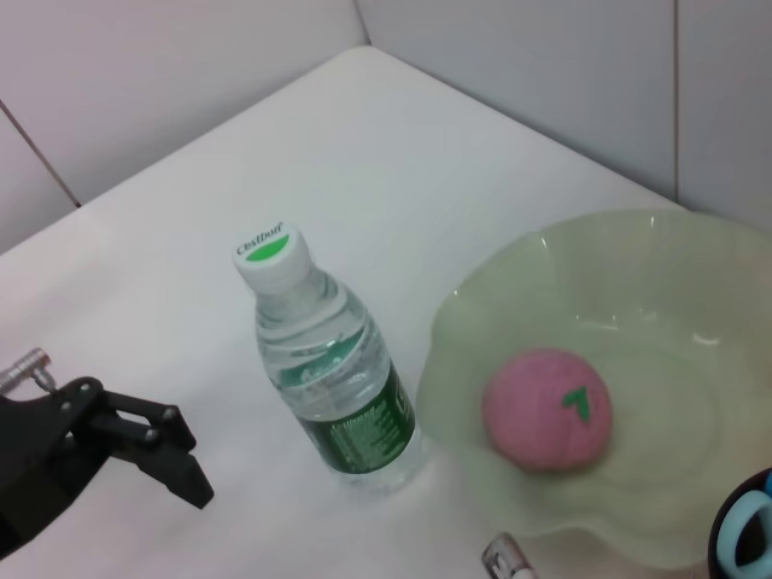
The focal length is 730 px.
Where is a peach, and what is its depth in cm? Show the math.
Location: (549, 409)
Endpoints: (481, 410), (612, 410)
Span in the image = 612 - 481 = 131 px
Actual span ≈ 6.6 cm
Distance = focal length * actual span / span in the image = 730 * 6.6 / 131 = 36.8 cm
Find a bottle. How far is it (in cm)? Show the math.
Location: (327, 363)
Endpoints: (275, 388), (380, 331)
Span in the image = sqrt((380 - 275)^2 + (388 - 331)^2) = 119 px
Actual span ≈ 5.8 cm
Distance = focal length * actual span / span in the image = 730 * 5.8 / 119 = 35.6 cm
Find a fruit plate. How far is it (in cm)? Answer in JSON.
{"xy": [676, 267], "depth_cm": 42.8}
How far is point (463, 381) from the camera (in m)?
0.410
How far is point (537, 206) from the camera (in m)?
0.545
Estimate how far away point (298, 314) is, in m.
0.329
